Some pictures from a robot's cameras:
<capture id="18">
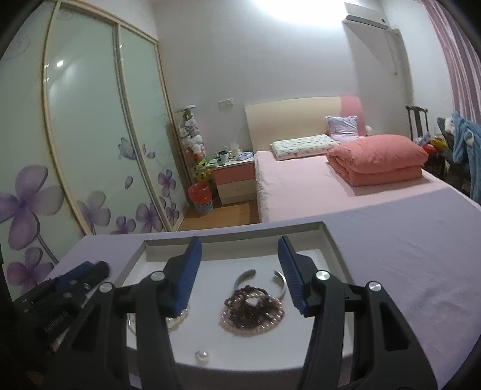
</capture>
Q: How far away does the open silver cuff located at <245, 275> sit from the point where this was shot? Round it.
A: 0.2 meters
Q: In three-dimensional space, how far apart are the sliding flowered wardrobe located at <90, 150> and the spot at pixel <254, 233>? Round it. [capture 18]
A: 1.1 meters
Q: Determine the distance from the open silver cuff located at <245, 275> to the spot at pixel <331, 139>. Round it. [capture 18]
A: 1.8 meters
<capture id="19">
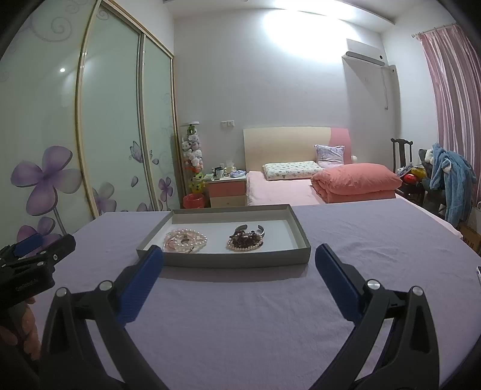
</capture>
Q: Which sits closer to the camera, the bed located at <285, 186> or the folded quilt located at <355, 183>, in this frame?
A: The folded quilt
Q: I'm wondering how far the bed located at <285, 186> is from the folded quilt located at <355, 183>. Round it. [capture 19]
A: 0.7 meters
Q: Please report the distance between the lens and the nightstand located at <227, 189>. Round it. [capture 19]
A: 2.1 meters
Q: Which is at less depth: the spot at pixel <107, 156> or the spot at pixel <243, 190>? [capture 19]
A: The spot at pixel <107, 156>
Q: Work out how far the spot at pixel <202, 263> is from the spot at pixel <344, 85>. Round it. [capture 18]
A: 2.4 meters
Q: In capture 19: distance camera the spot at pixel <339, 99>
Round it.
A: 2.0 meters
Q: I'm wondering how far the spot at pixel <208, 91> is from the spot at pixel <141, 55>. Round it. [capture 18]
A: 0.9 meters
